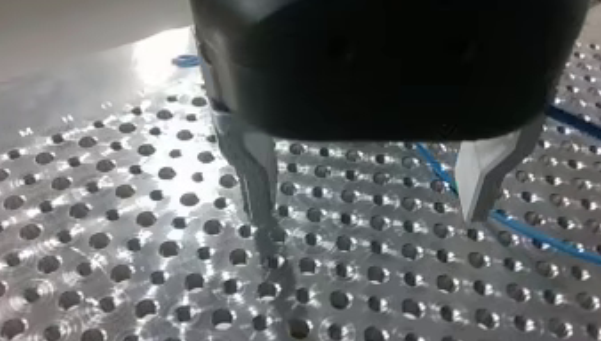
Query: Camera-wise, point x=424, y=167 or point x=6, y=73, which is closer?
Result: point x=424, y=167
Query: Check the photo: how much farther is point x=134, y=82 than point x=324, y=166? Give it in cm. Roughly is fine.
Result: 4cm
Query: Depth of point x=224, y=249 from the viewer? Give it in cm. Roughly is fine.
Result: 22cm
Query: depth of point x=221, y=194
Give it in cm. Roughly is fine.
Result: 25cm
